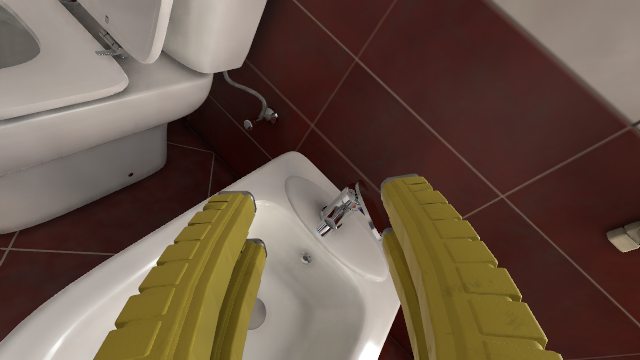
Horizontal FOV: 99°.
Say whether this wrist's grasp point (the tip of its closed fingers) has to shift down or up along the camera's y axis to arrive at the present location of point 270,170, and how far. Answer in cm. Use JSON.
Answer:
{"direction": "up", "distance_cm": 4.3}

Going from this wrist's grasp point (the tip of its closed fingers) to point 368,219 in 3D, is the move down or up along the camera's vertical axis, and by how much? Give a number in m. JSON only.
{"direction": "down", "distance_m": 0.039}

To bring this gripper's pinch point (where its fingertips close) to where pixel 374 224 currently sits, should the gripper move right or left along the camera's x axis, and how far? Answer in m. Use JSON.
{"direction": "right", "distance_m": 0.084}

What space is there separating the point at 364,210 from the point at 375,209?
0.019 meters

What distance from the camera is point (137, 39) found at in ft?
1.563

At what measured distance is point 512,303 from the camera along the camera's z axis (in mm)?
66

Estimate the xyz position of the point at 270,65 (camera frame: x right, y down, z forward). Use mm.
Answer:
(-124, -286, 692)

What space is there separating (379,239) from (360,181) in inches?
4.64

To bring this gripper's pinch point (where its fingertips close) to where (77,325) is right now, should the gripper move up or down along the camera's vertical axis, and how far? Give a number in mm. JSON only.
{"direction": "down", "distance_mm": 141}

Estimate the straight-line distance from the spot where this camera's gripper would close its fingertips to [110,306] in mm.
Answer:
355

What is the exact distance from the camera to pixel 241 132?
0.869 metres

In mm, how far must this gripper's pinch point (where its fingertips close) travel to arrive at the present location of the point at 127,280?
341

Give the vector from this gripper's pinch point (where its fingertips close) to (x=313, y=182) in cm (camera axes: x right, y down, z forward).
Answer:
(-1.4, -1.8, 46.3)

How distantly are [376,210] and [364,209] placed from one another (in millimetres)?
21

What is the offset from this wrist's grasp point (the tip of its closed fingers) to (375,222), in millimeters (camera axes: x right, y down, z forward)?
(86, 43, 288)

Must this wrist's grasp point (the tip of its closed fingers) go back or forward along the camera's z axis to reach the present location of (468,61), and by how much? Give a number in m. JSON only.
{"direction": "forward", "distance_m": 0.323}

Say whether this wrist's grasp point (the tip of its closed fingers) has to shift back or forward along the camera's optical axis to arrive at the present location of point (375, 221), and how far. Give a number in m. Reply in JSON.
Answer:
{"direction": "forward", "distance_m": 0.290}

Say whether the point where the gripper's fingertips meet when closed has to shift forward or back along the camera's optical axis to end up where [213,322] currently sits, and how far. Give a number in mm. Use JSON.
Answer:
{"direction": "back", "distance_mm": 62}

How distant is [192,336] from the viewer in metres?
0.069

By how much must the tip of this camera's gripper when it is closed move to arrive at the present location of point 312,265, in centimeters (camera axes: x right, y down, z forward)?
(-1.5, 14.7, 40.7)
